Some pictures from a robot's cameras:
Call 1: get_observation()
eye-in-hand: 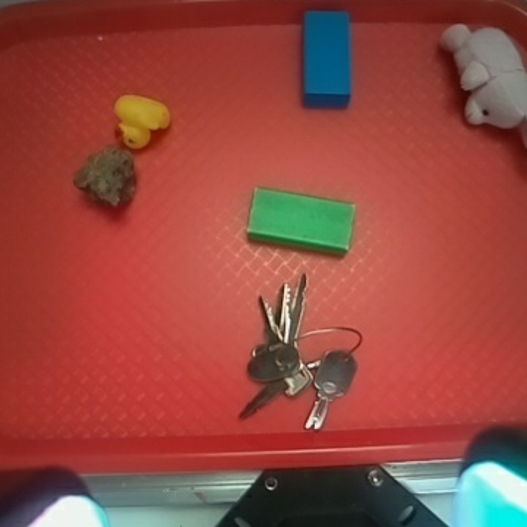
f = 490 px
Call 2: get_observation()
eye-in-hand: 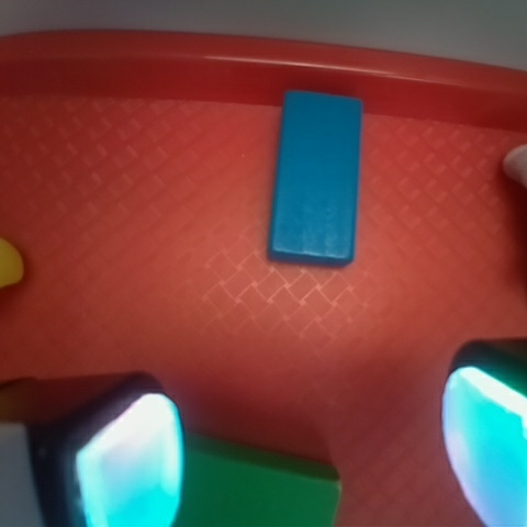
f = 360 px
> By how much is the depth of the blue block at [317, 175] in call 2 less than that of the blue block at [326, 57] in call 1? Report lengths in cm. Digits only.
17.1
